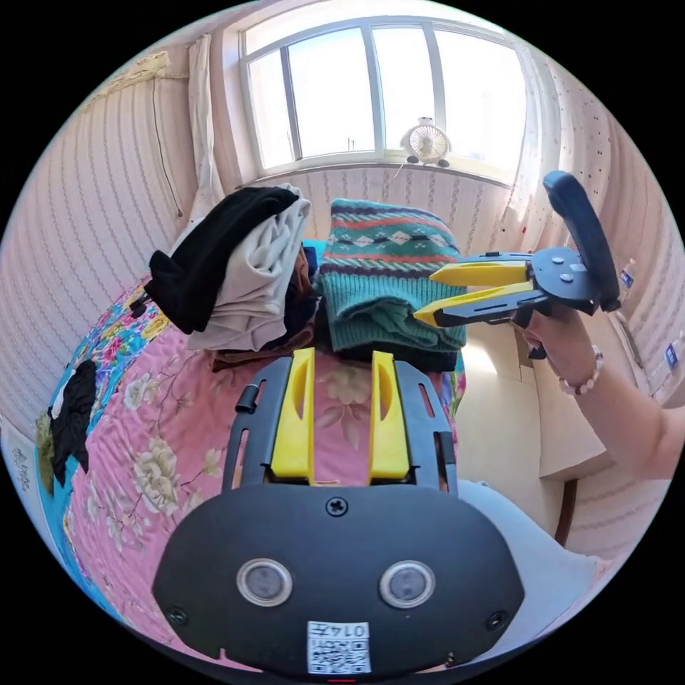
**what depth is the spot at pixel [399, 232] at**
Approx. 42.1 centimetres

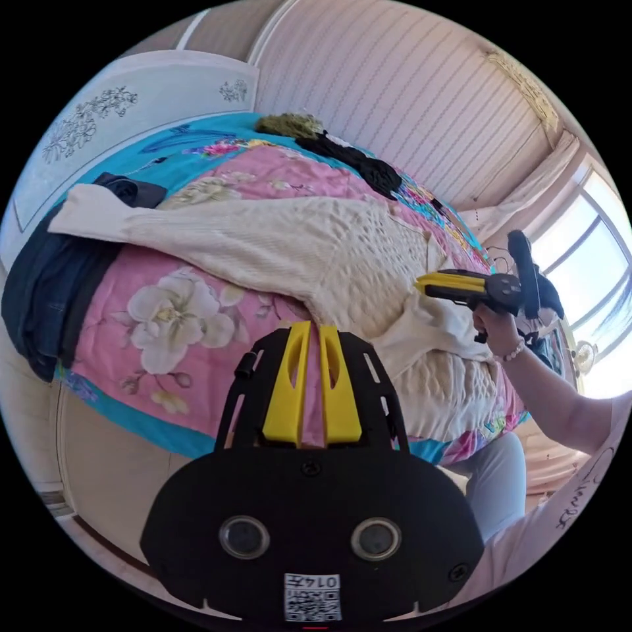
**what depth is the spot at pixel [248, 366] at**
Approx. 8.3 centimetres

